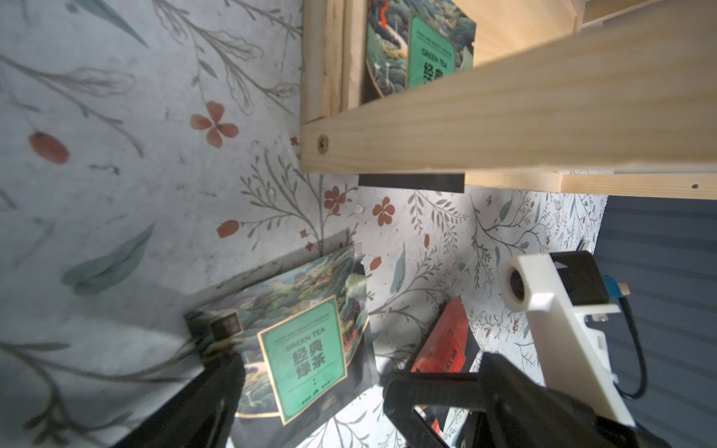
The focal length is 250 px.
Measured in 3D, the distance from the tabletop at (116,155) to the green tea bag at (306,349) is 105 mm.
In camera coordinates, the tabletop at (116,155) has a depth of 76 mm.
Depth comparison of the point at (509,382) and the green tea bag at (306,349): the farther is the green tea bag at (306,349).
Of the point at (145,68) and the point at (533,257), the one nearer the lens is the point at (145,68).
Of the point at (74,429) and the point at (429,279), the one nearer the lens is the point at (74,429).
